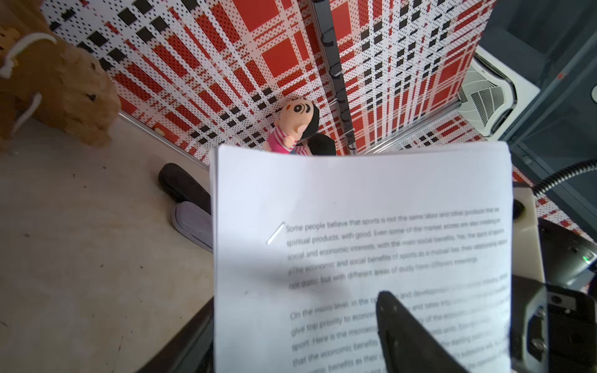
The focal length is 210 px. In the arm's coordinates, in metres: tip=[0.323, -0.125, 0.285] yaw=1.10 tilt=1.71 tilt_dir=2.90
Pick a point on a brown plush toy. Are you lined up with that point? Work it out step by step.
Brown plush toy: pixel (57, 87)
Where the gripper would land if lowered vertically: (302, 302)
Offset right in the picture ≈ -0.264 m
Offset up in the picture ≈ 0.188 m
Picture right, in the arm's axes = (cos(yaw), sin(yaw)) = (cos(1.10), sin(1.10)) = (0.454, 0.891)
Picture up, in the arm's axes = (-sin(yaw), cos(yaw)) = (-0.891, 0.454)
Move = offset right × picture right + offset up × picture up = -0.264 × (0.454, 0.891) + 0.188 × (-0.891, 0.454) = (-0.287, -0.150) m
Target = tip + move = (0.323, -0.125) + (-0.287, -0.150) = (0.036, -0.275) m
Distance to move = √((-0.287)² + (-0.150)²) = 0.324 m
Lined up (within 0.02 m)? 0.324 ≥ 0.02, so no
